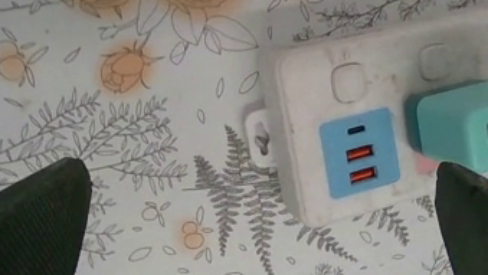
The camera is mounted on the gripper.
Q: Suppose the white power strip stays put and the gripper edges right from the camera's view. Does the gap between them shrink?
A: Yes
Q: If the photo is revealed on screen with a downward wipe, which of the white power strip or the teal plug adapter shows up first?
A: The white power strip
